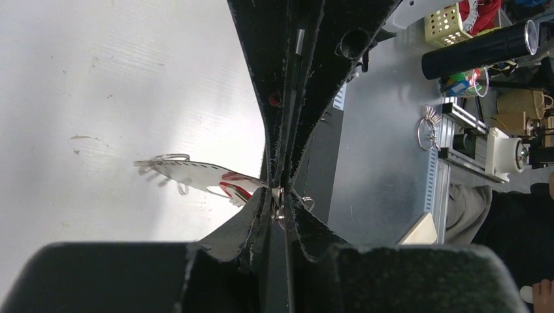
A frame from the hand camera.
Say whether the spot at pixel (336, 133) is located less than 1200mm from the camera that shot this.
yes
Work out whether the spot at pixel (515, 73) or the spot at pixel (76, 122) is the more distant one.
spot at pixel (515, 73)
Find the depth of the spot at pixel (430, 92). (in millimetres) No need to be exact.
729
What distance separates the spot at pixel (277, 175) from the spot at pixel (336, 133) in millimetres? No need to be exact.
414
